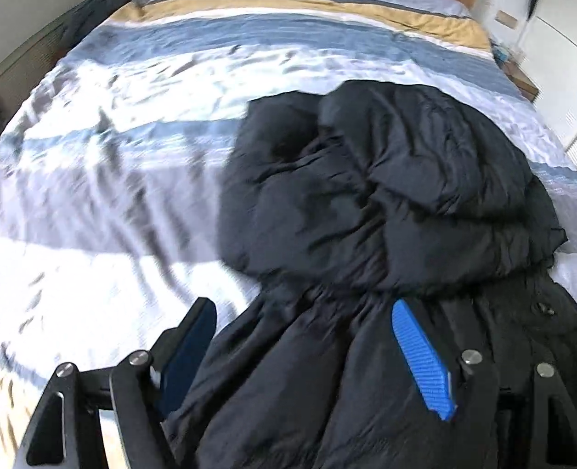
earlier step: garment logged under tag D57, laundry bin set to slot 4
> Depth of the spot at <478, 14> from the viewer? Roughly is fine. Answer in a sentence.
The spot at <478, 14> lies at roughly 101 cm from the camera.
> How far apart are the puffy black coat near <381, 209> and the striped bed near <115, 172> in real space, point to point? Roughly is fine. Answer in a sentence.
The Euclidean distance from the puffy black coat near <381, 209> to the striped bed near <115, 172> measures 39 cm.
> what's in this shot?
A shiny black padded garment lies partly folded on a bed with striped bedding, with black gripper fingers in the foreground.
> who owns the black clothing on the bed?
can't tell from the photo
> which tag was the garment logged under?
tag D57
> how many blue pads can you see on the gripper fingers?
just one
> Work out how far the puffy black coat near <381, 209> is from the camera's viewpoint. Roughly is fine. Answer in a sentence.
The puffy black coat near <381, 209> sits 28 cm from the camera.
